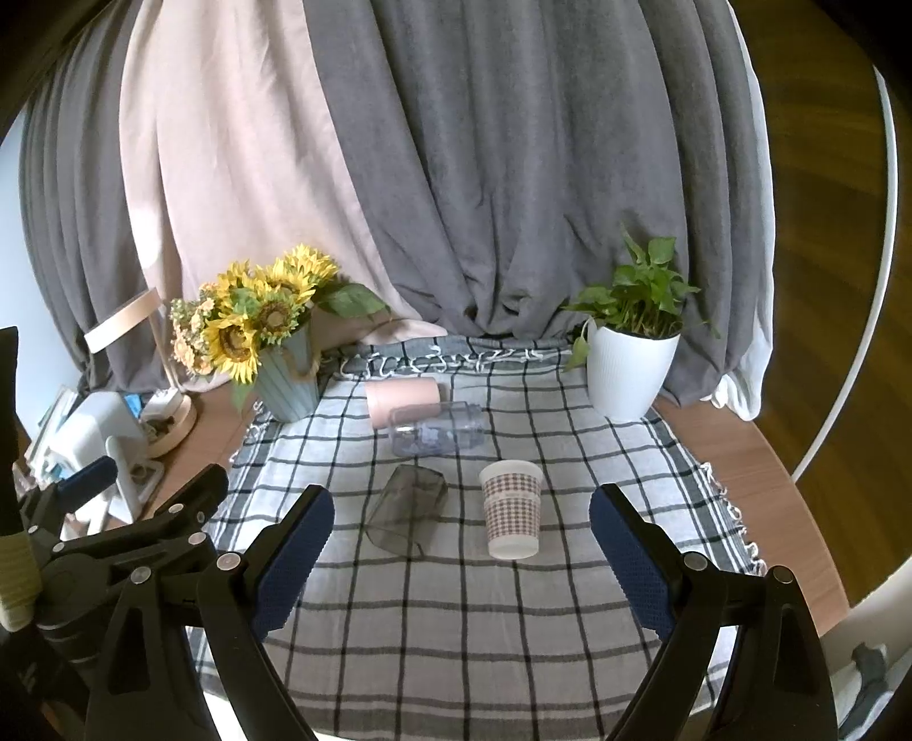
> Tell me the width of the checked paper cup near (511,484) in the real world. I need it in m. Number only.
0.057
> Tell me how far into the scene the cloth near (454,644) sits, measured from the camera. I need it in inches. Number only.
10.7
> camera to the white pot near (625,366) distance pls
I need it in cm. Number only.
43.3
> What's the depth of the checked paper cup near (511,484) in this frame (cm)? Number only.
35.0
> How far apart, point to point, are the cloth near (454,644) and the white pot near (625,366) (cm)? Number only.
38.8
